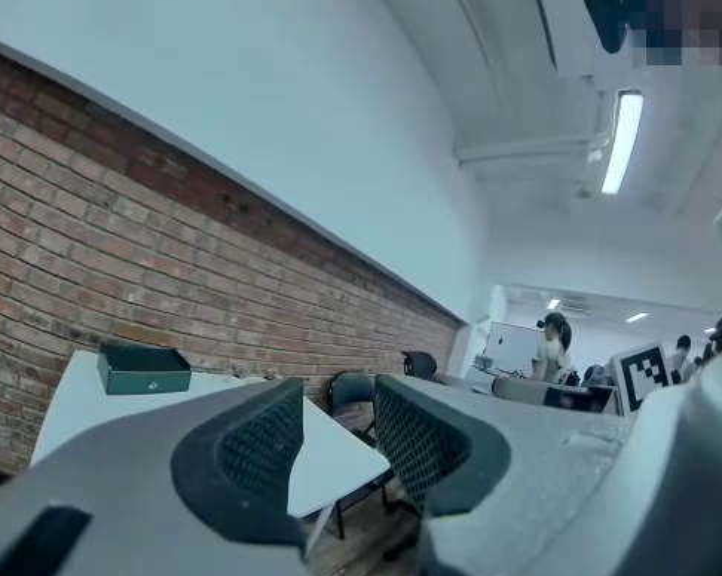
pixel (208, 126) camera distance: 0.46 m
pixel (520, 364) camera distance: 3.32 m
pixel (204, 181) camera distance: 0.61 m
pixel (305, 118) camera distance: 0.68 m
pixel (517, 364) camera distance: 3.35 m
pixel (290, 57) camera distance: 0.55 m
